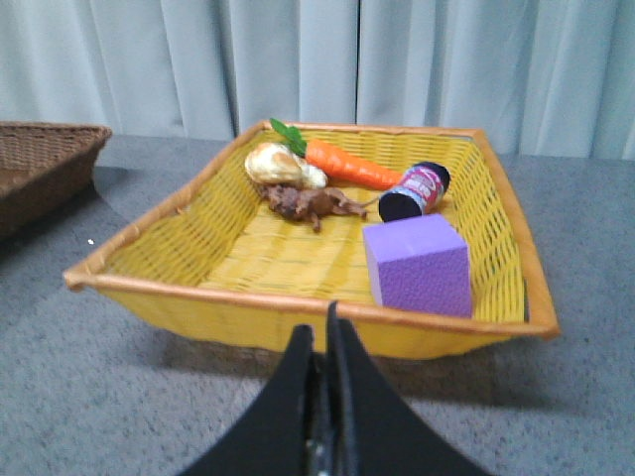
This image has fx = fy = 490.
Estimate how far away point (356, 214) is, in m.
0.53
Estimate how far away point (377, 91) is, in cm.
70.3
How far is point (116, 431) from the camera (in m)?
0.30
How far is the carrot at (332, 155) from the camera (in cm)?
57.2
